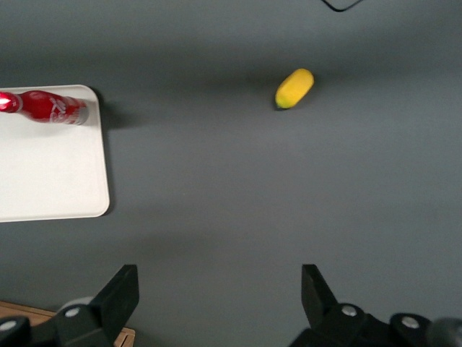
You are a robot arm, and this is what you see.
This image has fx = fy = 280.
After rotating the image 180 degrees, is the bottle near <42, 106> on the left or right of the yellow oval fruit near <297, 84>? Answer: Right.
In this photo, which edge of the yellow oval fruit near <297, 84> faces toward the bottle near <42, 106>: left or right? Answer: Left.
